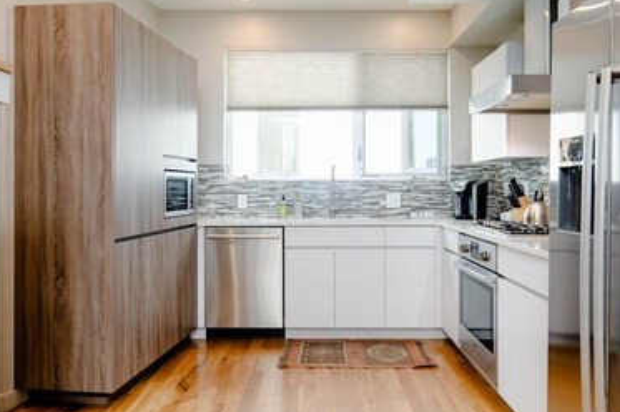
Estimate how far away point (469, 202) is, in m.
4.902
